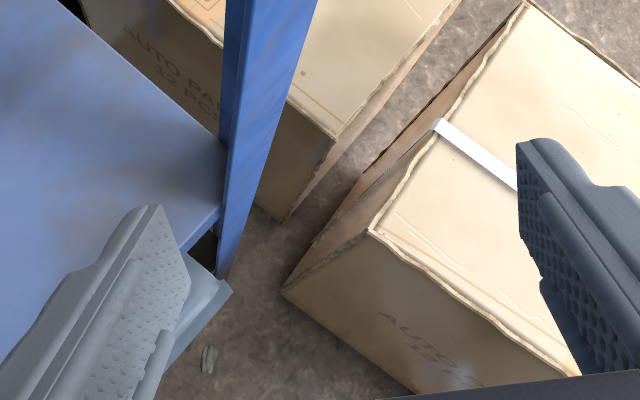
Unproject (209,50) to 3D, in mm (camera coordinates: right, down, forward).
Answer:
(-125, -169, 627)

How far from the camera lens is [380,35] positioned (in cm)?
63.3

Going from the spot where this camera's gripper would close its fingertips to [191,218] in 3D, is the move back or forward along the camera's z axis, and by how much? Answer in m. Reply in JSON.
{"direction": "forward", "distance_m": 0.182}

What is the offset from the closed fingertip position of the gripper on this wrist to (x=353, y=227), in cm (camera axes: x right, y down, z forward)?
(2.9, 2.3, 41.4)

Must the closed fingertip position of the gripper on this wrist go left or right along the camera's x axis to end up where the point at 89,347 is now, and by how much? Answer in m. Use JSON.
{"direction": "left", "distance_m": 0.049}

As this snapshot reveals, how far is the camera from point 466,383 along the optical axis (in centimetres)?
67.7

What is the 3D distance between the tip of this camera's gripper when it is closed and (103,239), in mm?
215

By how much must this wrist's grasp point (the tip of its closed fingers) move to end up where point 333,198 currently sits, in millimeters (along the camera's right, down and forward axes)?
(20, -8, 907)

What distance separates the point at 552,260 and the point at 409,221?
1.076 feet

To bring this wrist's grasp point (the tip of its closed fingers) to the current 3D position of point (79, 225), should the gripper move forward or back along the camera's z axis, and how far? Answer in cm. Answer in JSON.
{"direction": "forward", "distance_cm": 16.8}

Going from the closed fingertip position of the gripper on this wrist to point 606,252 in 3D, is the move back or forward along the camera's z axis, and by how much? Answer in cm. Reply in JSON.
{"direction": "back", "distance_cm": 5.7}

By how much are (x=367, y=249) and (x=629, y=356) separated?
0.40 metres

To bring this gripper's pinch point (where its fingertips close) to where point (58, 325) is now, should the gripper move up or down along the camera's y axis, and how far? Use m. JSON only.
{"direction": "down", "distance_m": 0.020}

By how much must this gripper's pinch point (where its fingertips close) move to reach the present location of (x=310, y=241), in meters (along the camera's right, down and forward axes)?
(-0.023, 0.072, 0.877)

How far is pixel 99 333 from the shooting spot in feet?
0.35

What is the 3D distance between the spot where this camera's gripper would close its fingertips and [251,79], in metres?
0.06

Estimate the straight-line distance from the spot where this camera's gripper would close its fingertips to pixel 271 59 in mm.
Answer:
62

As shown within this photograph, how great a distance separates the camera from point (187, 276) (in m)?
0.16

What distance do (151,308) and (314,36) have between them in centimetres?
52.4

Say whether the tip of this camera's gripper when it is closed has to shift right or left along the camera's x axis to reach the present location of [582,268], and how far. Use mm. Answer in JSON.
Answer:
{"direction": "right", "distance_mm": 40}
